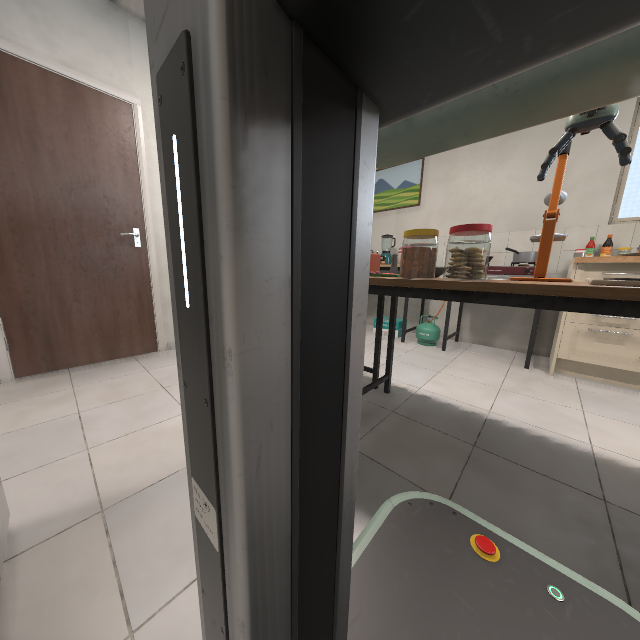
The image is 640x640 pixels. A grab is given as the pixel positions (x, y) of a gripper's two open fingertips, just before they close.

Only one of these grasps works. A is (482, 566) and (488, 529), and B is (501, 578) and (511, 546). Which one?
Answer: A

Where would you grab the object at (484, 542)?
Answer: [[467, 535], [503, 557]]

